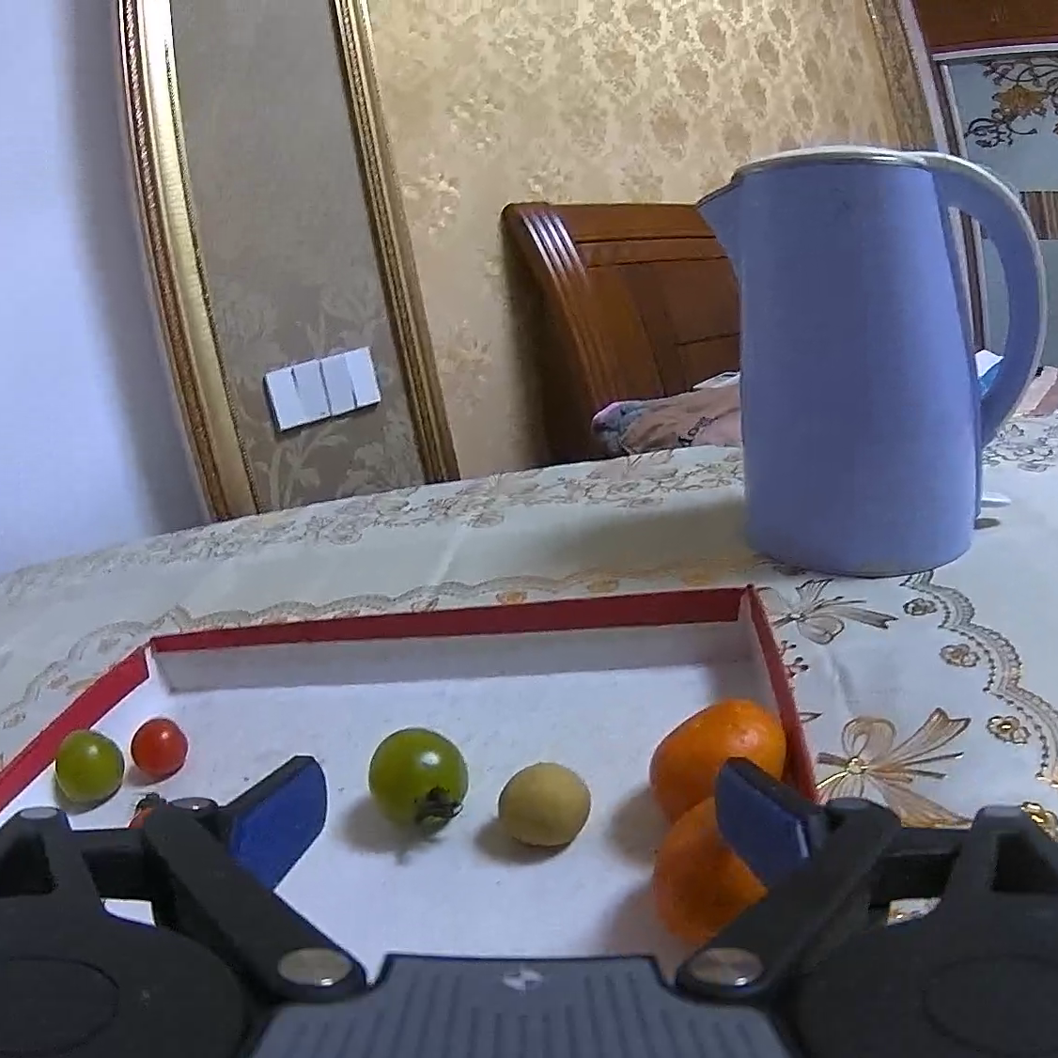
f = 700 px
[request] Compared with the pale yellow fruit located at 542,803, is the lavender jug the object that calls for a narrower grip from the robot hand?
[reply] No
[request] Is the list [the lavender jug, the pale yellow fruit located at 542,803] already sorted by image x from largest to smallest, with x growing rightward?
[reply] Yes
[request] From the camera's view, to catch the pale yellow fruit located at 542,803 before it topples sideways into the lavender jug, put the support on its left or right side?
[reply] Right
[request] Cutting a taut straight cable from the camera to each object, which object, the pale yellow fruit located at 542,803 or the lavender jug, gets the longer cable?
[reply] The lavender jug
